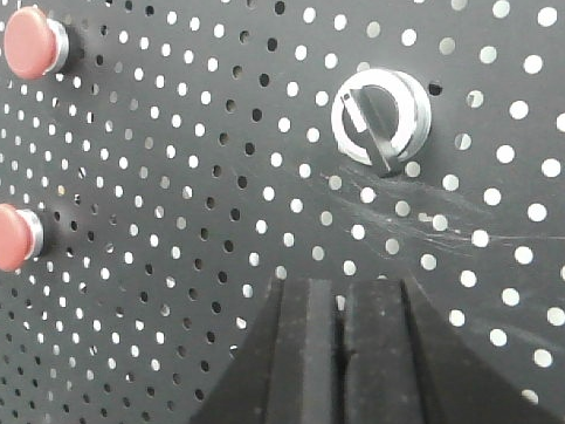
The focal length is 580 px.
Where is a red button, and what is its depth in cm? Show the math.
Location: (30, 49)
Endpoints: (30, 7), (30, 79)
Span in pixels = 79 - 7 = 72 px
True span ≈ 3.9 cm
Distance from the camera = focal length × true span / span in pixels = 580 × 3.9 / 72 = 31.4 cm
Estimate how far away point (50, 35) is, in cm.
32.0
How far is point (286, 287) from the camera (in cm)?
11.0
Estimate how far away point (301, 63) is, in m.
0.25
